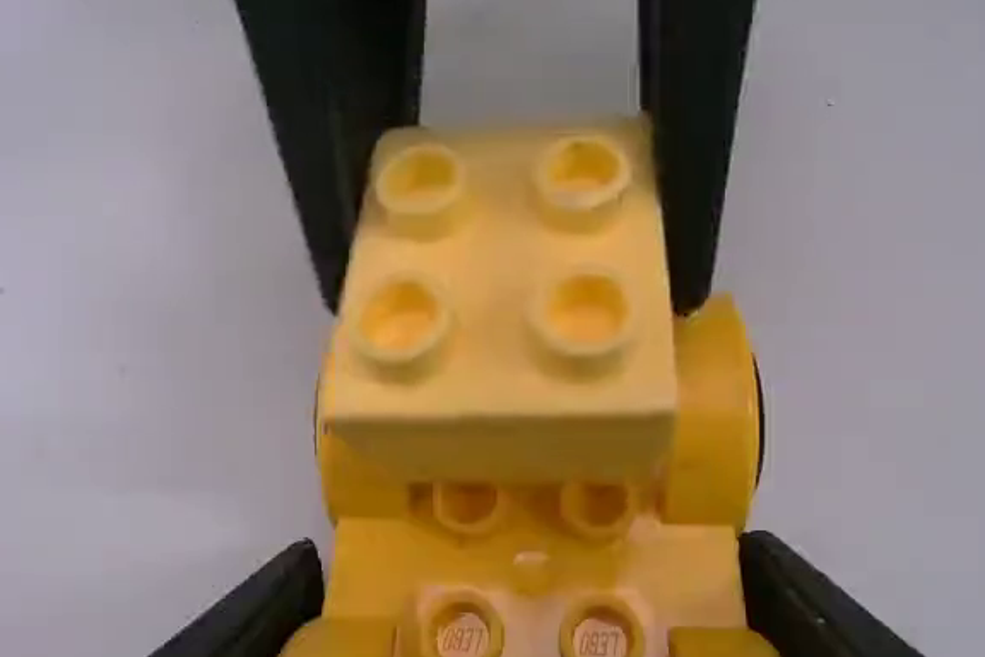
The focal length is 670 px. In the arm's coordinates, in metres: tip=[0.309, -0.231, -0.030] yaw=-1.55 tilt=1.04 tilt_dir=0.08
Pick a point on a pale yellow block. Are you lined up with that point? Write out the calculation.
Pale yellow block: pixel (505, 300)
Spot straight below the gripper: (531, 573)
Gap right in the image ≈ 0.002 m
Gap up in the image ≈ 0.015 m
Image right, in the arm's axes = (cos(yaw), sin(yaw)) = (cos(-1.55), sin(-1.55)) = (0.021, -1.000)
Image up, in the arm's axes = (-sin(yaw), cos(yaw)) = (1.000, 0.021)
Move = gap right * image right + gap up * image up = 0.002 * (0.021, -1.000) + 0.015 * (1.000, 0.021) = (0.015, -0.002) m
Goal = tip + move = (0.309, -0.231) + (0.015, -0.002) = (0.324, -0.233) m
Distance to move = sqrt(0.015^2 + (-0.002)^2) = 0.015 m
Lined up (within 0.02 m)? 0.015 < 0.02, so yes
